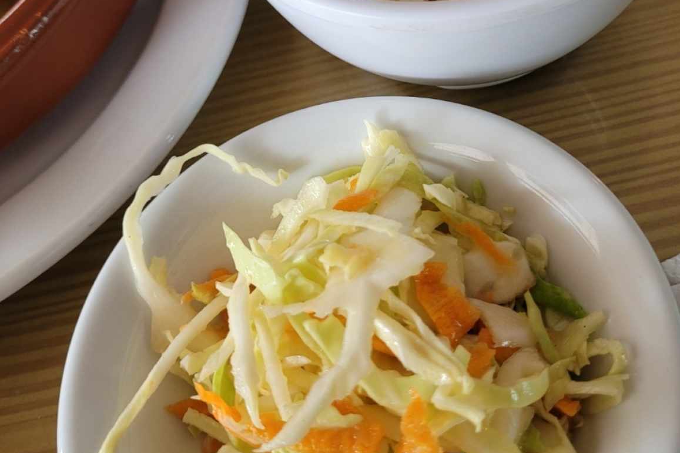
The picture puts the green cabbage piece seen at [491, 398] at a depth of 25 centimetres.
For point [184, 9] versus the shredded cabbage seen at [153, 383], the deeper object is point [184, 9].
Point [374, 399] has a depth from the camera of 26 centimetres.
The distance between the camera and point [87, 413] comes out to 27 centimetres.
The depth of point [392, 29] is 29 centimetres.
